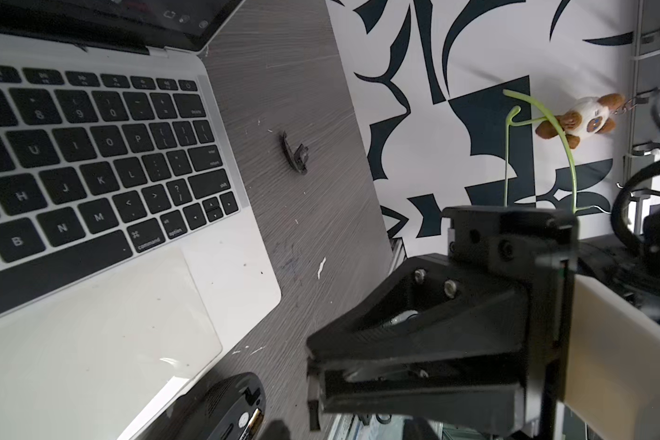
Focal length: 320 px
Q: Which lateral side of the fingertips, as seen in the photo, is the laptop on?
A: Left.
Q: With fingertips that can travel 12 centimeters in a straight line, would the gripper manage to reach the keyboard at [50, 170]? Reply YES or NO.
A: NO.
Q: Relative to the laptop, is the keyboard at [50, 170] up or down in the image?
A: Up.
